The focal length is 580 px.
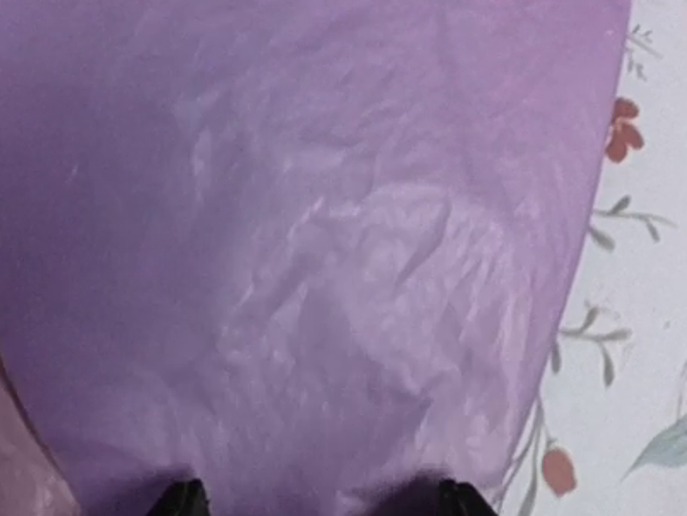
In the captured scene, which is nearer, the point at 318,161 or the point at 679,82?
the point at 318,161

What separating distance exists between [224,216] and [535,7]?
3.57 inches

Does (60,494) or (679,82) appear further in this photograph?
(679,82)

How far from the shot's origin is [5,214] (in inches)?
4.05

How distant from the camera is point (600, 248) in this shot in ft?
0.38

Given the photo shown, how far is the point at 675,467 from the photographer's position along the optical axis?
0.355 ft

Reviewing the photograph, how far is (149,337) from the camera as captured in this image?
10.0 centimetres

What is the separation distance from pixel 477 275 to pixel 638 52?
0.257ft

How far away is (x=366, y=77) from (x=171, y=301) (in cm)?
5.9

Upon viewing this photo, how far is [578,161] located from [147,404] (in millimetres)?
101

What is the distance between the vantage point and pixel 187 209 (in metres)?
0.11

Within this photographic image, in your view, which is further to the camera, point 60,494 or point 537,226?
point 537,226

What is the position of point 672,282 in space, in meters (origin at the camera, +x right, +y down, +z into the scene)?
(0.074, 0.007, 0.117)

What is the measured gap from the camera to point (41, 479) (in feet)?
0.30

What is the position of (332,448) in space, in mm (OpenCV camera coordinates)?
(-2, 34, 99)

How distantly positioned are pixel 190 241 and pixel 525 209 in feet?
0.22

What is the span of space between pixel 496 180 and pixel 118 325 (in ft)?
0.26

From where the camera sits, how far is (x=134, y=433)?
0.10 metres

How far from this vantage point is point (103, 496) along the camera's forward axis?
0.310 feet

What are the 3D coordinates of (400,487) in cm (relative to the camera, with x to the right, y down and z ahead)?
(1.0, 4.1, 9.9)

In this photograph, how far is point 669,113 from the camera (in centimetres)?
12.7
